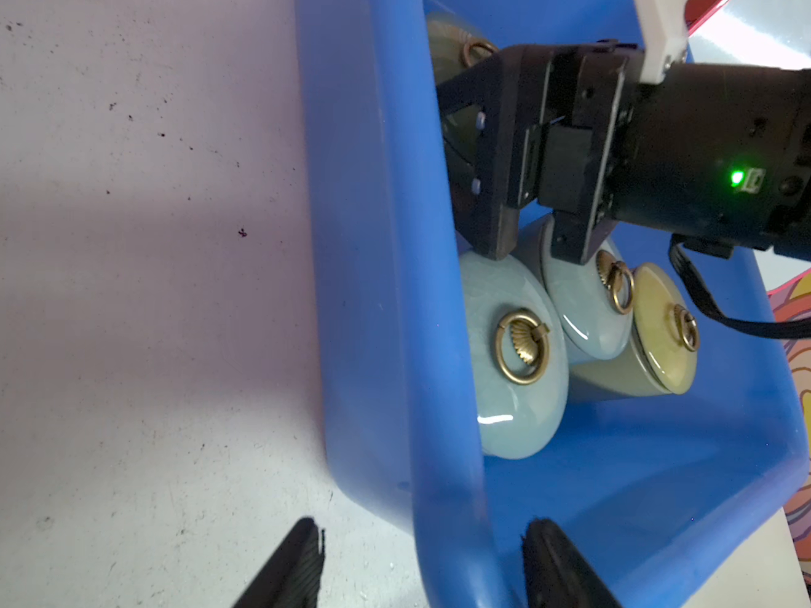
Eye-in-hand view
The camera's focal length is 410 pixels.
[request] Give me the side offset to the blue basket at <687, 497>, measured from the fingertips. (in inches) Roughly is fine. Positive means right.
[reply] 5
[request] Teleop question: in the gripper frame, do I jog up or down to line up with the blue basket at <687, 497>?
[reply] down
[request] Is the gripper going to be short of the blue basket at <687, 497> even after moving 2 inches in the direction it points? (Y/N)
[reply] Y.
